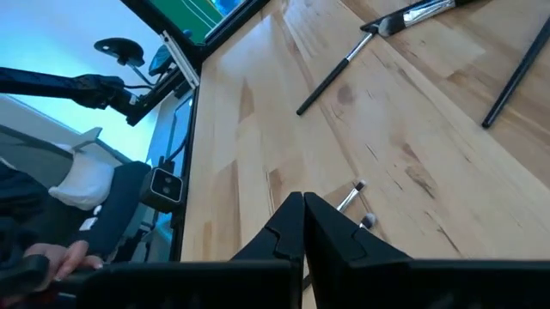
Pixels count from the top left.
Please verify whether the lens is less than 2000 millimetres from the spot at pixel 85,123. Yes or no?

No.

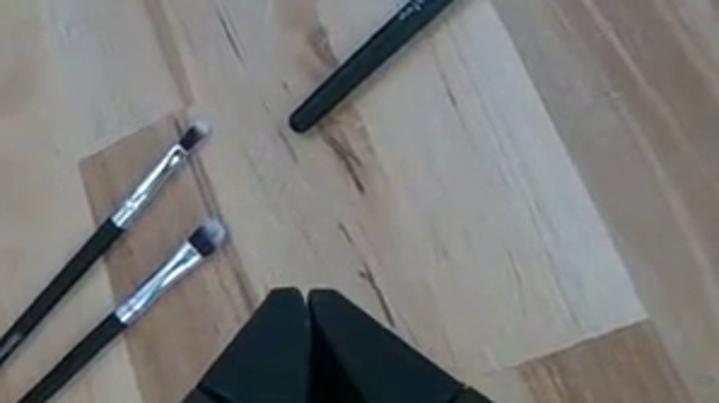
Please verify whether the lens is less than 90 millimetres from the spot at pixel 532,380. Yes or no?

No.

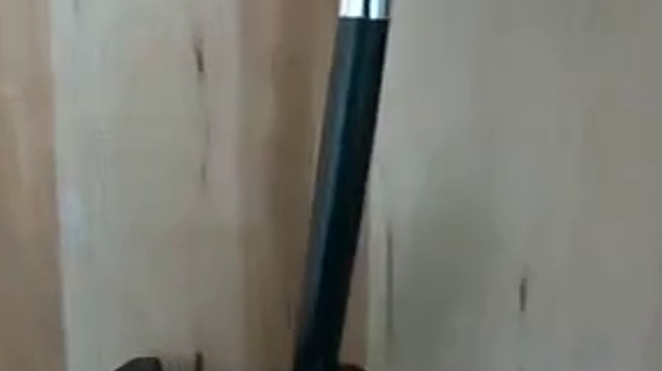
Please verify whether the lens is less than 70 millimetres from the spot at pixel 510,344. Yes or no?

No.

